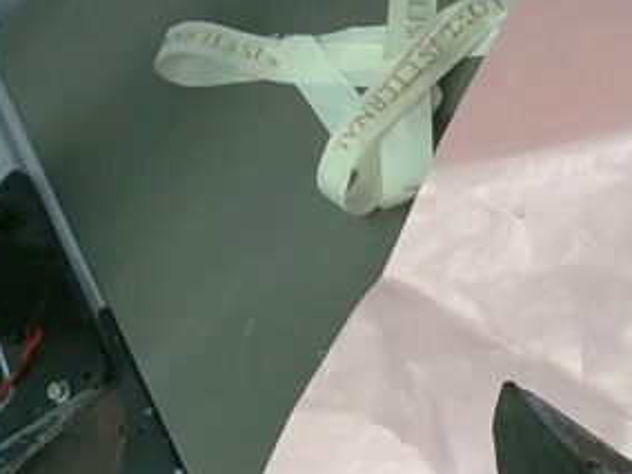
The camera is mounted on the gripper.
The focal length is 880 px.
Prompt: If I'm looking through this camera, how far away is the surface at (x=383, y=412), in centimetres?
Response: about 37.6 centimetres

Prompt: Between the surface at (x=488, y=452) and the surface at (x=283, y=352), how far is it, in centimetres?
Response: about 13.2 centimetres

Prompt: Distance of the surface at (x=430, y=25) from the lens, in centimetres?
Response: about 44.3 centimetres

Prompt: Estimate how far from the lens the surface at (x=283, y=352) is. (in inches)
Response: about 17.9 inches

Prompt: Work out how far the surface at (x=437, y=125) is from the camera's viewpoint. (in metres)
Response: about 0.437 metres

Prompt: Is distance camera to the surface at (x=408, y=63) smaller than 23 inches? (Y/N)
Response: Y

